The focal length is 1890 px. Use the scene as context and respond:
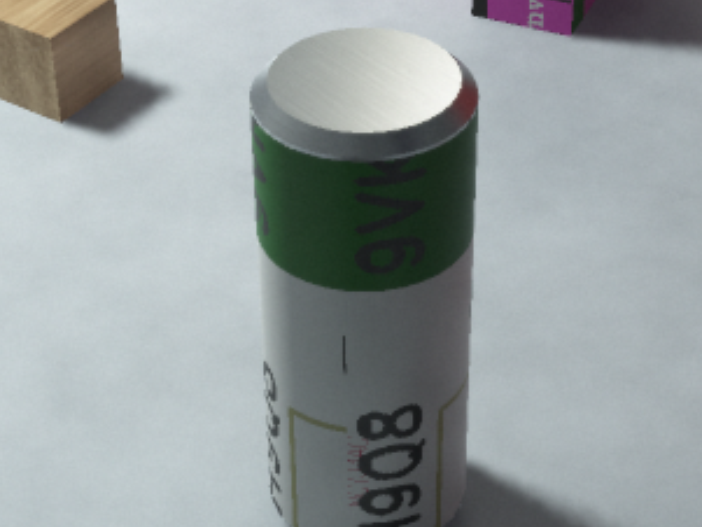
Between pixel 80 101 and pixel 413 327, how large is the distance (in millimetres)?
255

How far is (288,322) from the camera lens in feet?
1.494

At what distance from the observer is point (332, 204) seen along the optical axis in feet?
1.394

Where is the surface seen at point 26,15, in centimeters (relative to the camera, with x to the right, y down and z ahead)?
(-11.3, -8.6, 65.2)

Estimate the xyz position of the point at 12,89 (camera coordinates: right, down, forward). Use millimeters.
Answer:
(-120, -62, 667)

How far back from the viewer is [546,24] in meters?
0.703

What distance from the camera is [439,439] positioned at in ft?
1.570

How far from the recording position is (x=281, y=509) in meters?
0.502

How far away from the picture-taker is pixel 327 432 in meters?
0.469

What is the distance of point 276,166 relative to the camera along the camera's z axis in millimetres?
429

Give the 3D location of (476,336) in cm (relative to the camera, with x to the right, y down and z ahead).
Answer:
(3.8, 2.2, 56.8)

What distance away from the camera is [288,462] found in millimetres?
487

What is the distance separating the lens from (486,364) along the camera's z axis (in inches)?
21.98
